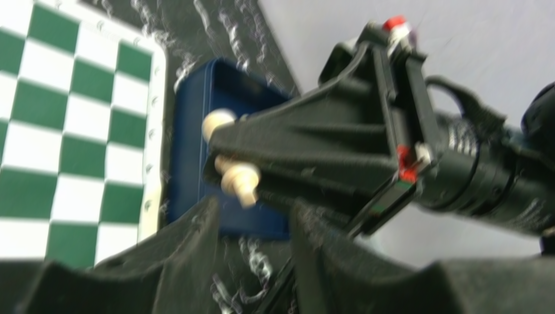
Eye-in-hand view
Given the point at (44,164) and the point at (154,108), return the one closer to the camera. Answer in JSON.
{"estimate": "point at (44,164)"}

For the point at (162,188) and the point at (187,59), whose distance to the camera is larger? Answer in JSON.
{"estimate": "point at (187,59)"}

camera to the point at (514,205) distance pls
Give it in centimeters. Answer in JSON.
{"estimate_cm": 18.4}

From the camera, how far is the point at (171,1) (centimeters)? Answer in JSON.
{"estimate_cm": 39.2}

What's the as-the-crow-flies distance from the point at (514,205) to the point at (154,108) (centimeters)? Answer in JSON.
{"estimate_cm": 31.0}

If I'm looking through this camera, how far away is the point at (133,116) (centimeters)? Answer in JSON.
{"estimate_cm": 31.4}

